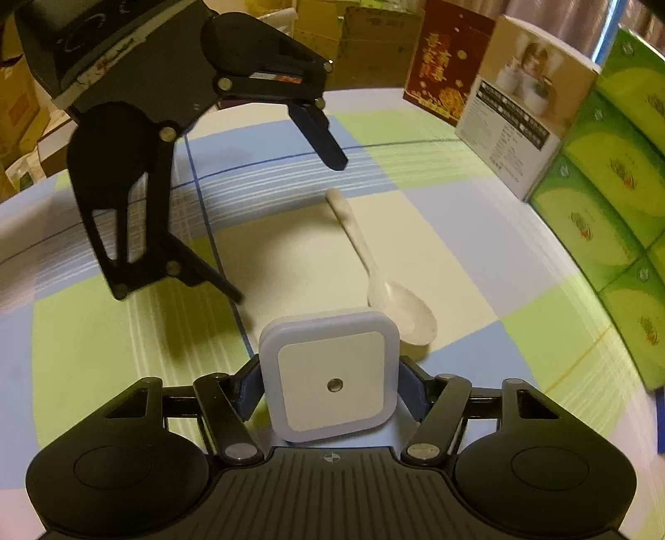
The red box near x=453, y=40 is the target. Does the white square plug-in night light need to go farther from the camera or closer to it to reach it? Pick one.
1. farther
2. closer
1
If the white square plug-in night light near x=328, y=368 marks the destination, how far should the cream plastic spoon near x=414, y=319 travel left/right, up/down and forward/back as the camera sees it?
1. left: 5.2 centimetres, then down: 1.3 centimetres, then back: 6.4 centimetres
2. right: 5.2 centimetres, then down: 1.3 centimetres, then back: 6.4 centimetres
1
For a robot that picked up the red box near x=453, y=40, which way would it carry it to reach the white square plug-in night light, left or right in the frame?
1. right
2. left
2
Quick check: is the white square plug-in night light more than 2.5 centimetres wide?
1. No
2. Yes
2
